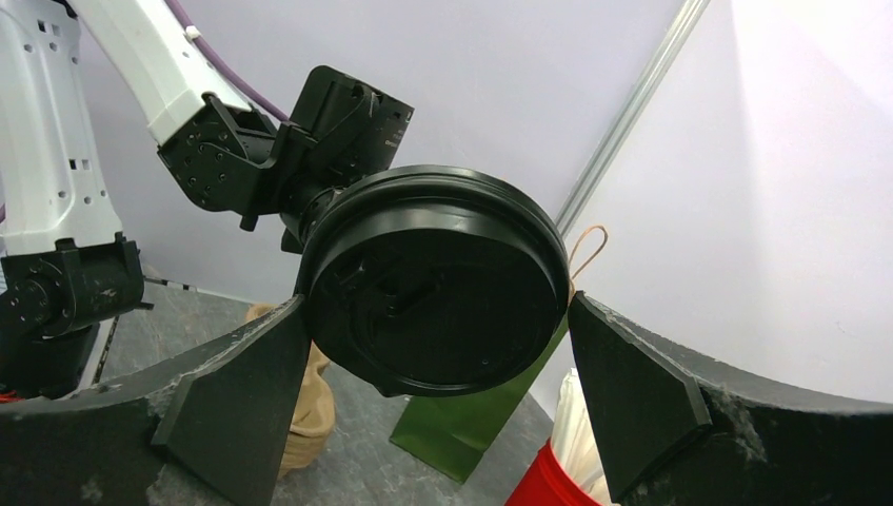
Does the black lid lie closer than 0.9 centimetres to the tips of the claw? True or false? False.
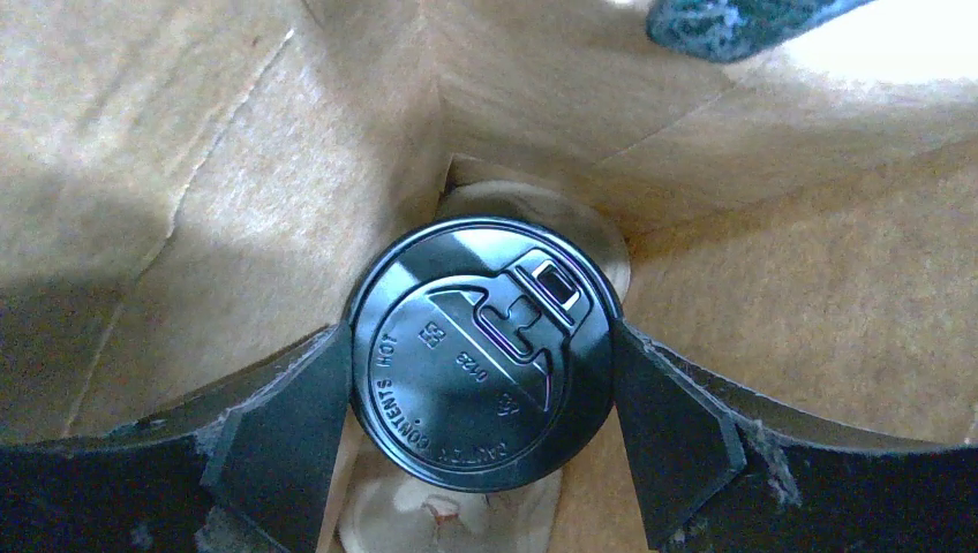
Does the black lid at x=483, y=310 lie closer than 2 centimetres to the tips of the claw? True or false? True.
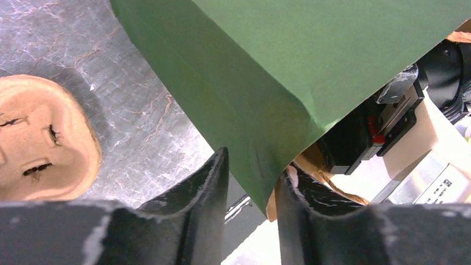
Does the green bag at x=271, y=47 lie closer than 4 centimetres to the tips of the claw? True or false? False.
